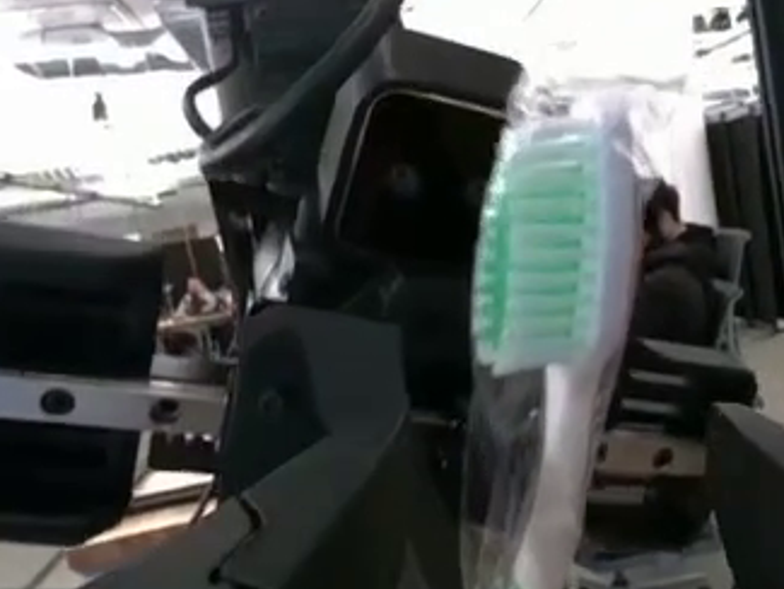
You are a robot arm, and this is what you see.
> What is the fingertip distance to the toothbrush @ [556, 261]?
Something like 3.5 cm.
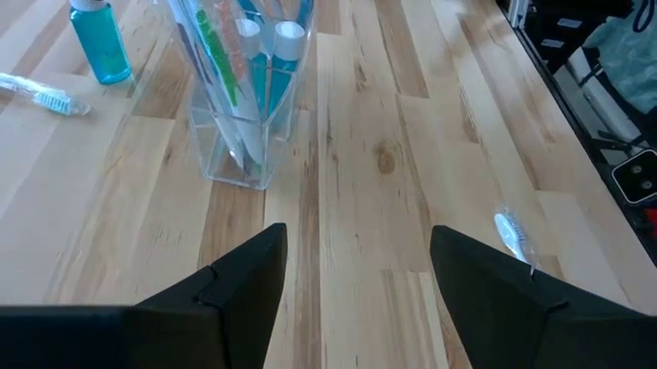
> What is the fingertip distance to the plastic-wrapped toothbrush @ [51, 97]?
Something like 31.0 cm.
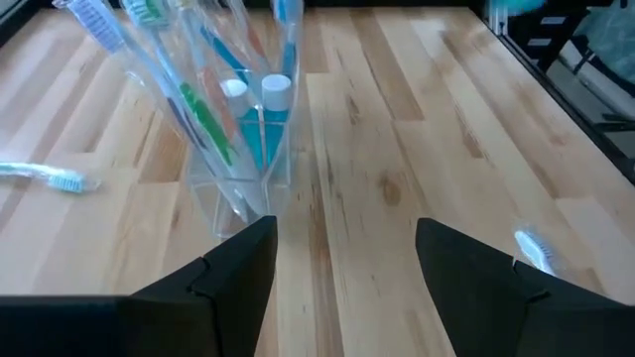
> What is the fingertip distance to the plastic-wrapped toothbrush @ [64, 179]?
Something like 29.3 cm.
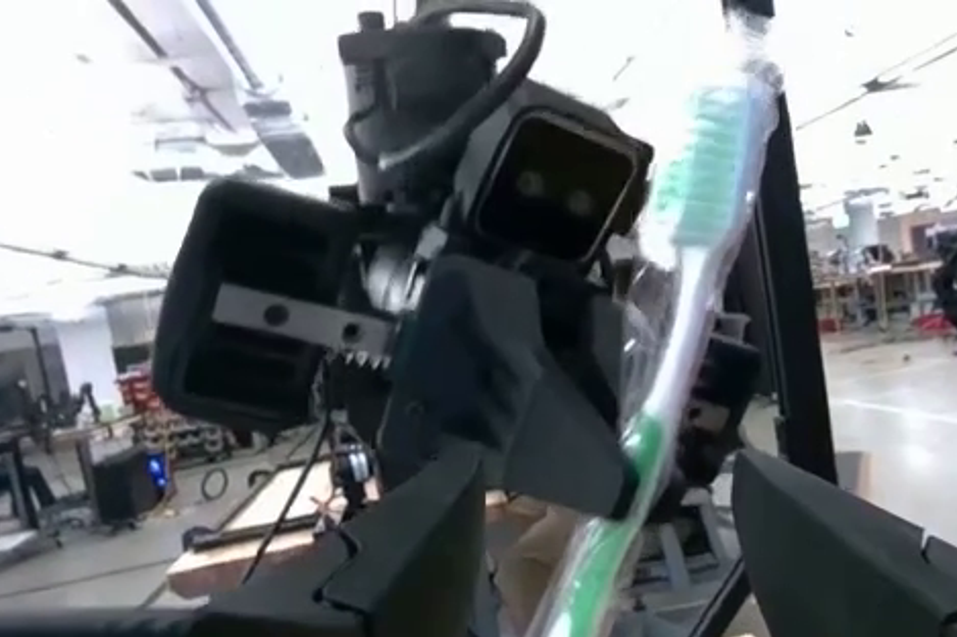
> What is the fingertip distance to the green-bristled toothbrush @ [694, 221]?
Something like 4.9 cm.
